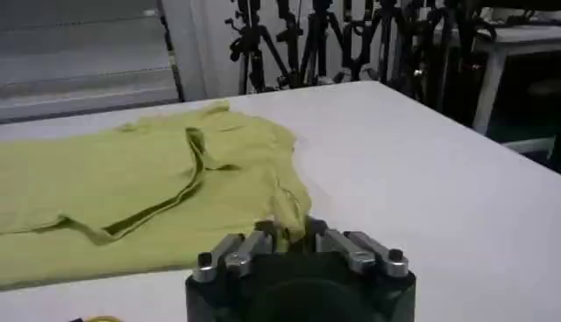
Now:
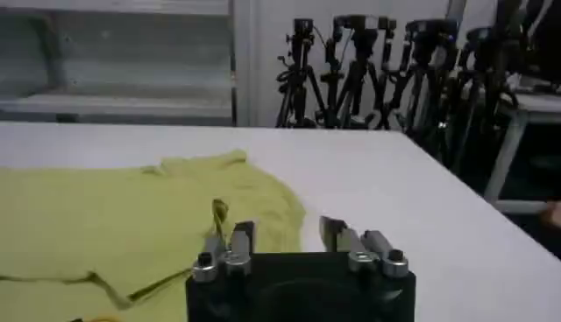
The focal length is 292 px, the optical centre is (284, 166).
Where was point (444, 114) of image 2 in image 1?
[418, 61]
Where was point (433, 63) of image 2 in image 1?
[399, 4]
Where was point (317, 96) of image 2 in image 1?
[277, 60]
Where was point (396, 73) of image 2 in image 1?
[361, 23]
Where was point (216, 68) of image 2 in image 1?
[159, 45]
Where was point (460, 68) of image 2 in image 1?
[429, 9]
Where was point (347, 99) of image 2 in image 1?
[311, 58]
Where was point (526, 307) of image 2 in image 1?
out of view
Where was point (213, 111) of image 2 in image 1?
[157, 94]
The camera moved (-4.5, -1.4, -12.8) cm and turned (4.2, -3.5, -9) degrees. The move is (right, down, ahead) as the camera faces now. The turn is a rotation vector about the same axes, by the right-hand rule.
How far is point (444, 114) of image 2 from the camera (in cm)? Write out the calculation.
In image 1: (418, 61)
Lens distortion: small
Corrected for the turn = (418, 61) rotated by (-4.2, 3.5, 9) degrees = (451, 105)
Shift in y = 105 - 114 = -9 px, too small to triangulate
Depth by eye ~ 121.7 cm
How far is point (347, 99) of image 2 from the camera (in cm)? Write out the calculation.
In image 1: (311, 58)
Lens distortion: small
Corrected for the turn = (311, 58) rotated by (-4.2, 3.5, 9) degrees = (343, 88)
Shift in y = 88 - 99 = -11 px
Pixels from centre = 88 - 166 = -78 px
Depth = (focal length * move down - pixels from centre * move ahead) / shift = (292 * (-1.4) - (-78) * (-12.8)) / (-11) = (-408.8 - 998.4) / (-11) = -1407.2 / (-11) = 127.9 cm
